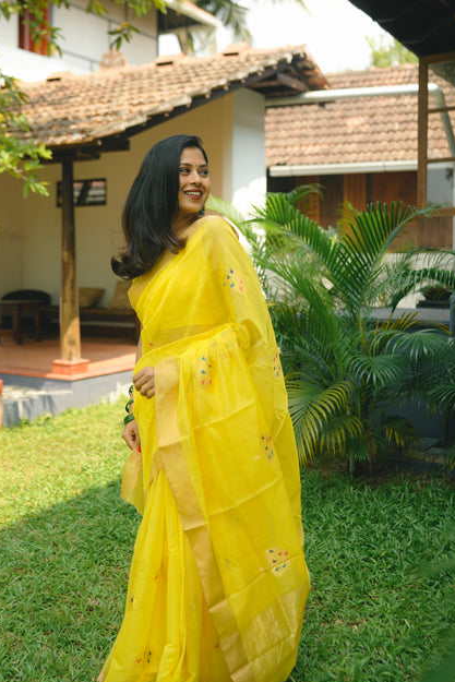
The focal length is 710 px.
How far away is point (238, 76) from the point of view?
8070 mm

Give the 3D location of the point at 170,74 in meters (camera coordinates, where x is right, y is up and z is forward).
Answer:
(-0.73, 3.45, 9.16)

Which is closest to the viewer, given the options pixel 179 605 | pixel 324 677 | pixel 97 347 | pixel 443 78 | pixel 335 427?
pixel 179 605

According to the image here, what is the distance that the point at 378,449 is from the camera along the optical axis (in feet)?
15.6

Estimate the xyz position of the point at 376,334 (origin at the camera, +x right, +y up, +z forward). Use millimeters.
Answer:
(930, 41, 4374)

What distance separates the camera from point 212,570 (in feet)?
6.92

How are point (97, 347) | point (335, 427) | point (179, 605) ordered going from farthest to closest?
point (97, 347) > point (335, 427) > point (179, 605)

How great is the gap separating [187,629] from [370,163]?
406 inches

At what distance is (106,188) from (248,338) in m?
9.64

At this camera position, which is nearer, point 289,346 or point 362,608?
point 362,608

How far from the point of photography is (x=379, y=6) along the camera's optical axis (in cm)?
611

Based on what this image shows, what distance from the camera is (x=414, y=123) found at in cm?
1191

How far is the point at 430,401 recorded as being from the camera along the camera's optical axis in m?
4.33

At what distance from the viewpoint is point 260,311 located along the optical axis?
2.16 metres

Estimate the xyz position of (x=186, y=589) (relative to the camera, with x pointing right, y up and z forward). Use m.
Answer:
(-0.12, -0.74, 2.11)

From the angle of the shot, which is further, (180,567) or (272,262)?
(272,262)

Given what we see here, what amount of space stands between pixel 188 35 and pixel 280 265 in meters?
14.5

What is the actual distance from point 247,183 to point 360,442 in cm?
594

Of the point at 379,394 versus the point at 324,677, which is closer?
the point at 324,677

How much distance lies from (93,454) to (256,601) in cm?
372

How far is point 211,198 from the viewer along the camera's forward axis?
523cm

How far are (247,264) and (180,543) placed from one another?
0.87 meters

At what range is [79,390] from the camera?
24.6 ft
